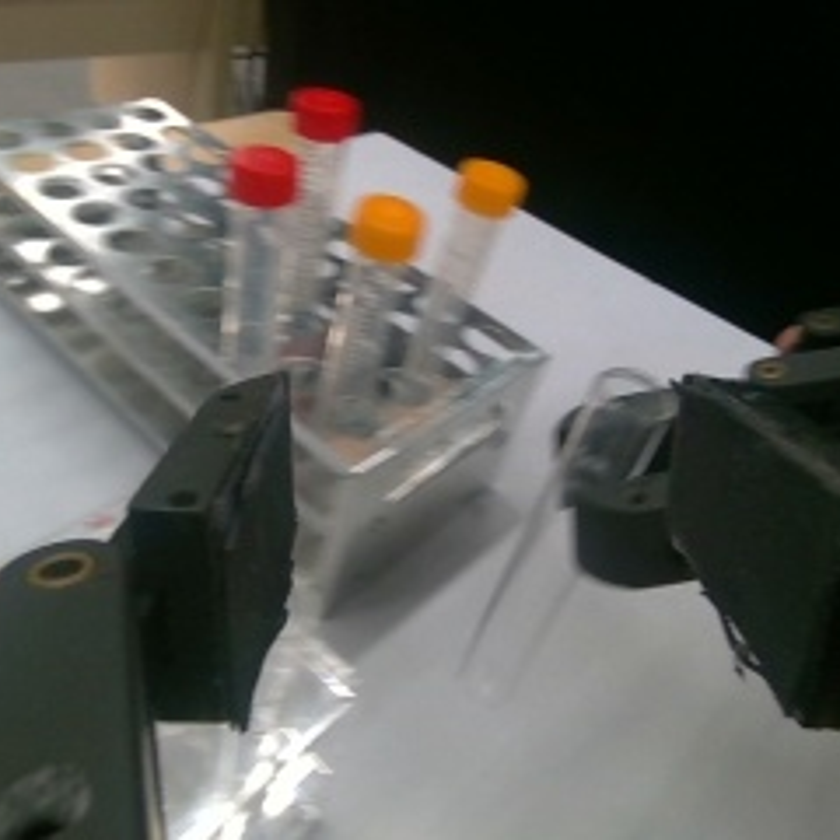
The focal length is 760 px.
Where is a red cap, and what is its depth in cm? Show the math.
Position in the image: (264, 166)
Edges: (232, 176), (295, 176)
Apparent span = 295 − 232 = 63 px
True span ≈ 1.7 cm
Distance from the camera = focal length × true span ÷ apparent span = 760 × 1.7 ÷ 63 = 20.5 cm
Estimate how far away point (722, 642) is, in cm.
28.6
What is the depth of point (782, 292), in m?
0.987
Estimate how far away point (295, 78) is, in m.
1.461
